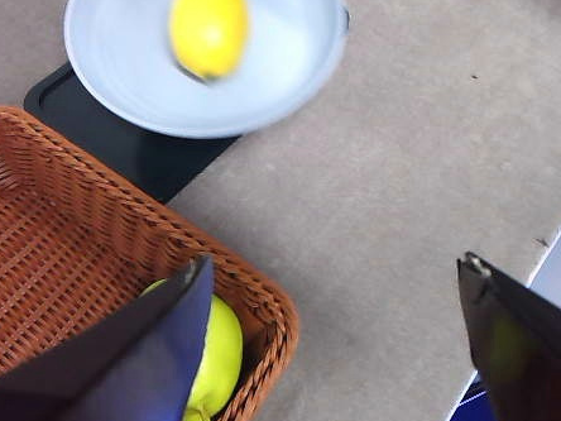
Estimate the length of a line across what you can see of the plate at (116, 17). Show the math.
Real size: about 23.3 cm
Edges: (65, 25), (346, 25)
Size in the image = 346 - 65 = 281 px
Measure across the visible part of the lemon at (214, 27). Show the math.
Real size: about 6.6 cm
Edges: (168, 27), (248, 27)
Size in the image = 248 - 168 = 80 px
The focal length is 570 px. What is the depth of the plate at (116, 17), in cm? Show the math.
Distance = focal length * real size / size in the image = 570 * 23.3 / 281 = 47.3 cm
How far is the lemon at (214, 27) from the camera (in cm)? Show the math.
Distance = focal length * real size / size in the image = 570 * 6.6 / 80 = 47.0 cm
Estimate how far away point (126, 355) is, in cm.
8.8
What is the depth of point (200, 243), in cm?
37.4
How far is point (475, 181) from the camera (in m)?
0.466
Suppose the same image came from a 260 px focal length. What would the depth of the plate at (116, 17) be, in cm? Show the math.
Distance = focal length * real size / size in the image = 260 * 23.3 / 281 = 21.6 cm
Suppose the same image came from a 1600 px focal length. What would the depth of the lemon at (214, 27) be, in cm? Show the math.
Distance = focal length * real size / size in the image = 1600 * 6.6 / 80 = 132.0 cm
